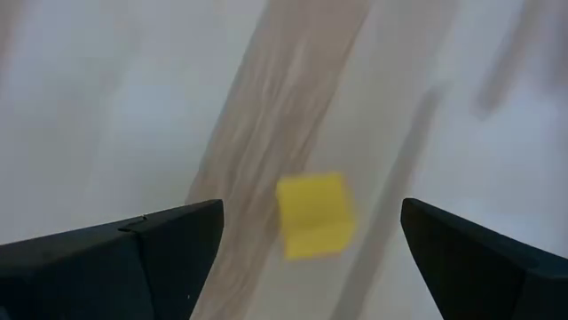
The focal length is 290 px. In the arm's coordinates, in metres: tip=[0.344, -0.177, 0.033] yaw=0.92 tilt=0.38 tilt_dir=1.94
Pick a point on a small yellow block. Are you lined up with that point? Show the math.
Small yellow block: at (316, 209)
Spot straight below the gripper: (294, 200)
Gap right in the picture ~ 0.011 m
Gap up in the picture ~ -0.004 m
Picture right, in the arm's axes = (cos(yaw), sin(yaw)) = (cos(0.92), sin(0.92)) = (0.606, 0.796)
Picture up, in the arm's axes = (-sin(yaw), cos(yaw)) = (-0.796, 0.606)
Move = gap right * picture right + gap up * picture up = 0.011 * (0.606, 0.796) + (-0.004) * (-0.796, 0.606) = (0.010, 0.006) m
Goal = tip + move = (0.344, -0.177) + (0.010, 0.006) = (0.354, -0.171) m
Length of the move = sqrt(0.010**2 + 0.006**2) = 0.012 m
Lined up (within 0.02 m)? 0.012 < 0.02, so yes
